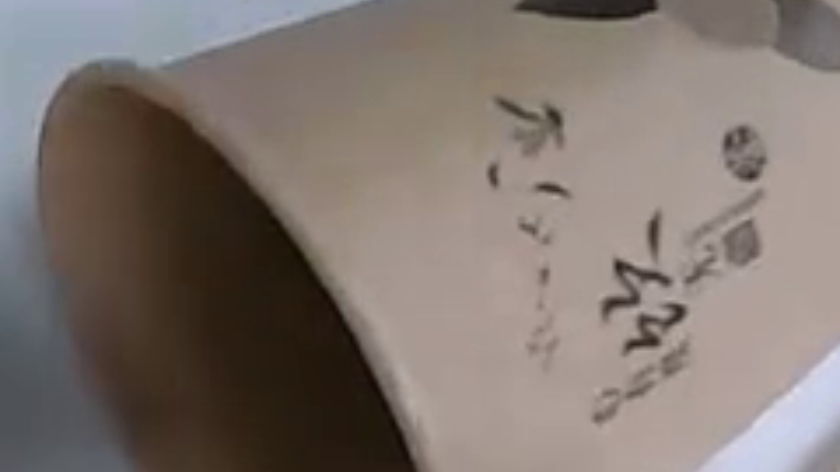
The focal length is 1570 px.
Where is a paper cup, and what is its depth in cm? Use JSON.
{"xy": [439, 267], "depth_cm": 13.1}
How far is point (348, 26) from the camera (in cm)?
15.0
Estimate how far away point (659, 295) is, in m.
0.145
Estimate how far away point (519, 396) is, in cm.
13.3
